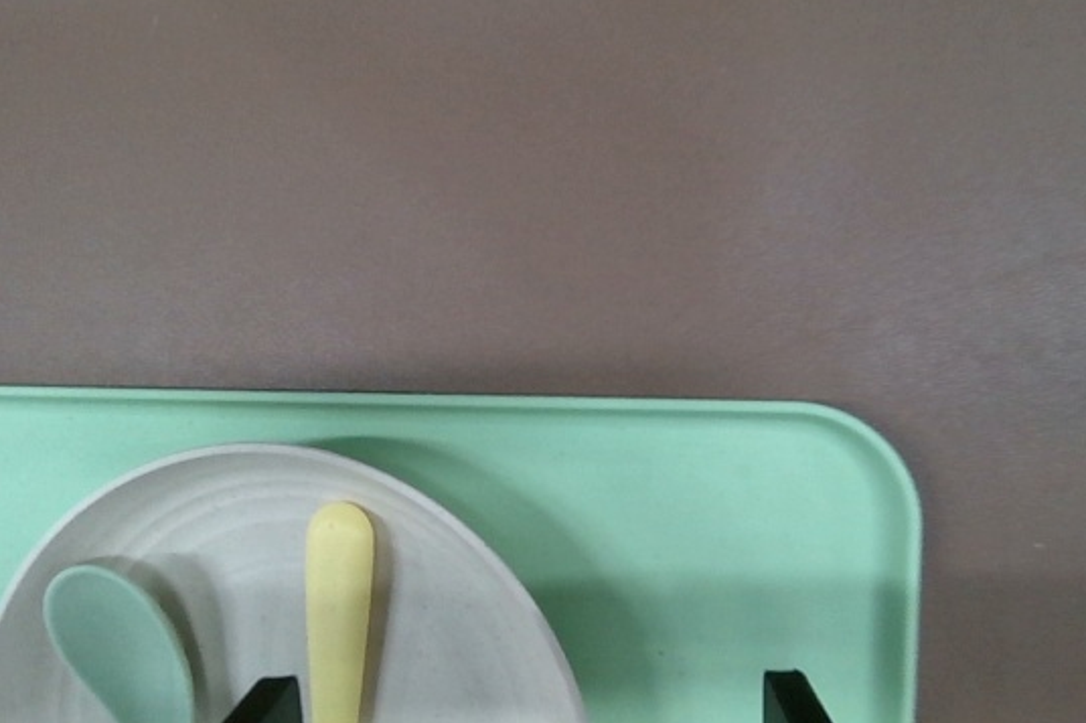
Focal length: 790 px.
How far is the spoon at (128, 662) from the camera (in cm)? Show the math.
Actual span ≈ 3.1 cm
Edges: (91, 689), (176, 630)
Apparent span = √((176 − 91)² + (689 − 630)²) = 103 px
Distance = focal length × actual span ÷ apparent span = 790 × 3.1 ÷ 103 = 23.8 cm
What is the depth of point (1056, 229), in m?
0.218
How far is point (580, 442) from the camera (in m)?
0.236
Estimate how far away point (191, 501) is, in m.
0.244
